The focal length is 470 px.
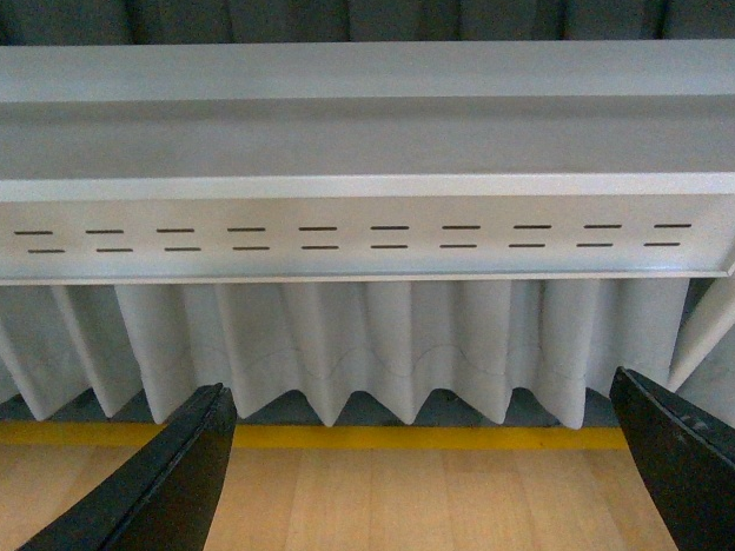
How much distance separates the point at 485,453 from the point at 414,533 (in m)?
0.17

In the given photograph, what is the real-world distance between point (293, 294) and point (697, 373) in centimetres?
69.8

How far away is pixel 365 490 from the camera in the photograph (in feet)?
2.33

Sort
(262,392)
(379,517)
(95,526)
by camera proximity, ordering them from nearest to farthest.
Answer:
(95,526)
(379,517)
(262,392)

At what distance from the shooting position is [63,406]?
2.623ft

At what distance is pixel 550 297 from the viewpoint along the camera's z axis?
2.285 feet

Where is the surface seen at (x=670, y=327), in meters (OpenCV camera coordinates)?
(0.436, 0.075, 0.671)

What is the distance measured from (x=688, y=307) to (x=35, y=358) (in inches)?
42.09

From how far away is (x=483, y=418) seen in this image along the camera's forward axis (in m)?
0.79

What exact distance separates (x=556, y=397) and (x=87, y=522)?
802 millimetres

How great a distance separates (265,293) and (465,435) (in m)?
0.40

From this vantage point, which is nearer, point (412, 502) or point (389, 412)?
point (412, 502)

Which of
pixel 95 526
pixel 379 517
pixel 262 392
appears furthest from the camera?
pixel 262 392

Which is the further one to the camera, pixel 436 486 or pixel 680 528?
pixel 436 486

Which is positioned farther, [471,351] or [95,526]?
[471,351]

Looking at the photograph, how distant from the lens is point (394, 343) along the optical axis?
73.4 cm

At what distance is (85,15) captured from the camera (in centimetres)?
54.0

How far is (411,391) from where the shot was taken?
0.79 metres

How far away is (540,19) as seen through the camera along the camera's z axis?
0.56 meters

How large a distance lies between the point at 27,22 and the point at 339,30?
377 millimetres

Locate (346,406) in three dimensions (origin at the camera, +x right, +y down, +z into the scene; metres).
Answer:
(-0.036, 0.227, 0.808)

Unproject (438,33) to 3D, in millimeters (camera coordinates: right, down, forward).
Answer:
(85, -289, 560)

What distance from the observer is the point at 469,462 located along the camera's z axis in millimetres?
741
